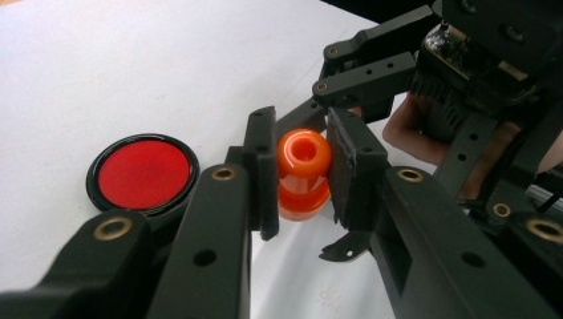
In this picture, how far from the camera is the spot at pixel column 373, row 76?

13.6 centimeters

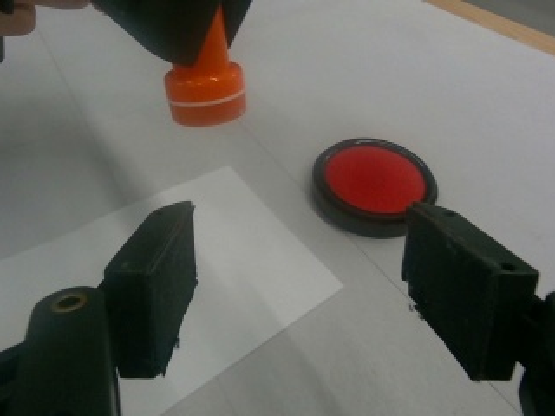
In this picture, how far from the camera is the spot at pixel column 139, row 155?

23.4 centimeters

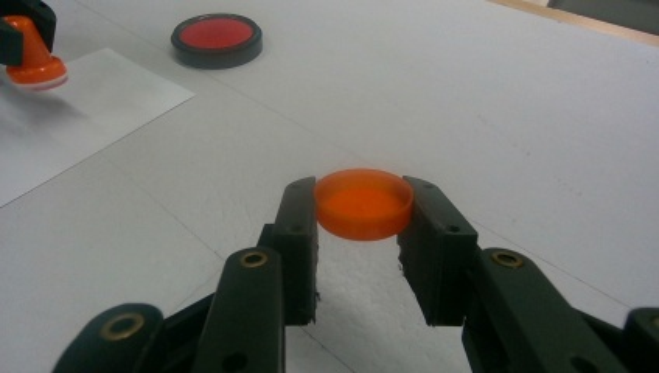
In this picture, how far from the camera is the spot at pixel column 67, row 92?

22.3 centimeters

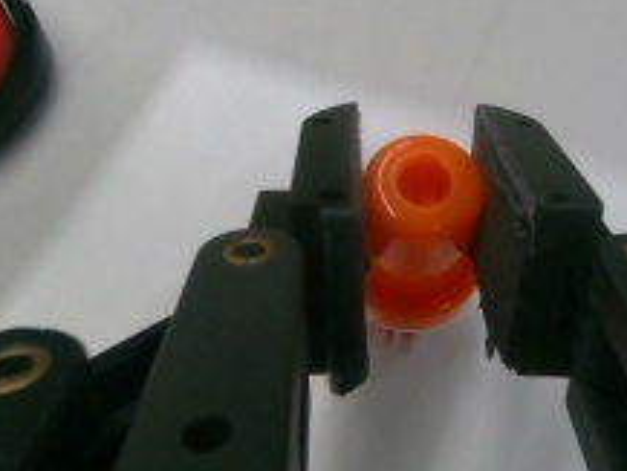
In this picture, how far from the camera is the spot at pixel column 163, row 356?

6.2 centimeters

